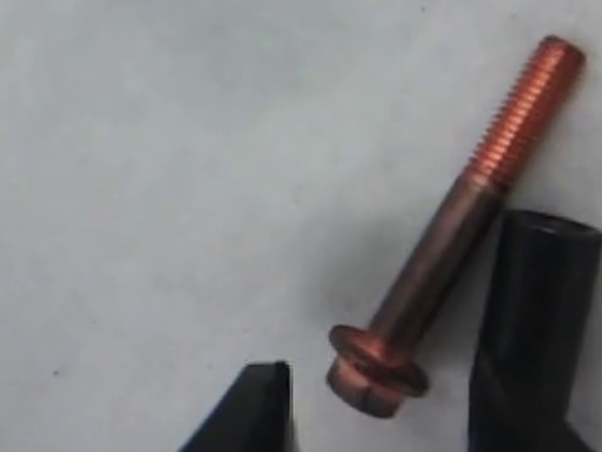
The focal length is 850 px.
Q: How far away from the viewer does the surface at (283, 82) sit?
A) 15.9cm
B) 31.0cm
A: A) 15.9cm
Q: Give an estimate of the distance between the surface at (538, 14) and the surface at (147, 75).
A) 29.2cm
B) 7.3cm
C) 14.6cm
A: B) 7.3cm
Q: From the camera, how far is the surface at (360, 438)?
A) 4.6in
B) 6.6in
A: B) 6.6in
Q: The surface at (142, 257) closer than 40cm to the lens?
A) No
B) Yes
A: B) Yes
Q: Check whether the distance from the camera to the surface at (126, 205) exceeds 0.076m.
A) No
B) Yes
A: B) Yes
